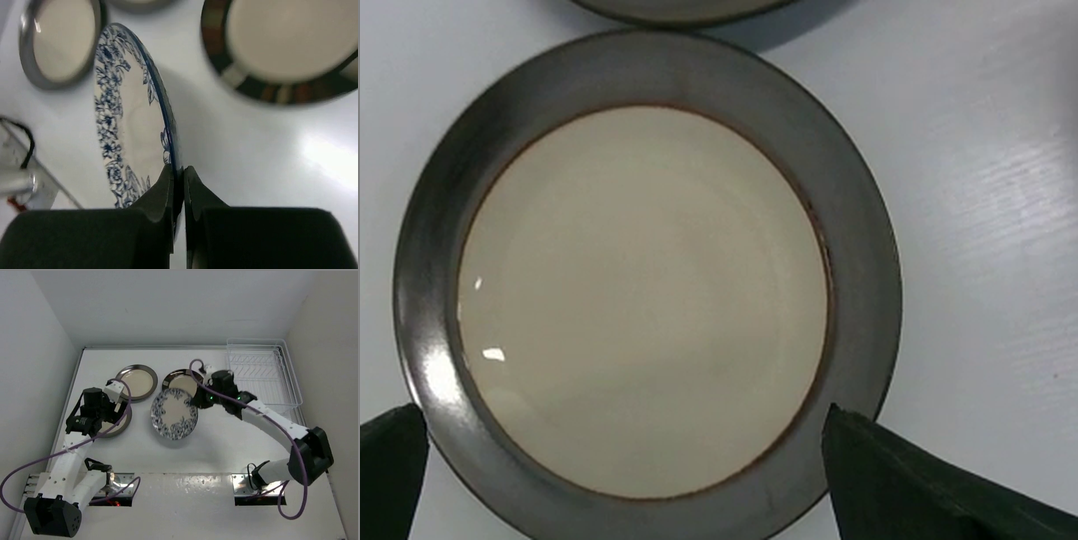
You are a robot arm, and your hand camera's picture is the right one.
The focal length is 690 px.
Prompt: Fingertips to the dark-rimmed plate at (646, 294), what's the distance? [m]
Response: 0.161 meters.

